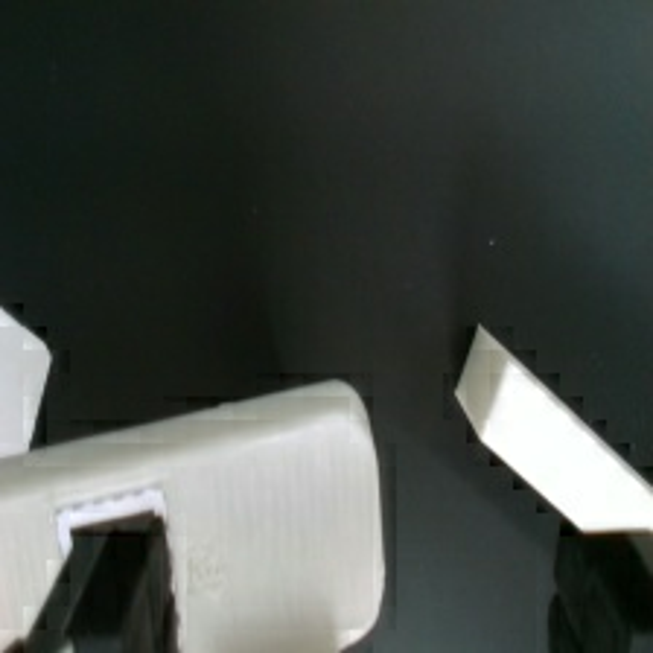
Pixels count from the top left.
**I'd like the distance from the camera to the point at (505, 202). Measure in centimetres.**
19.8

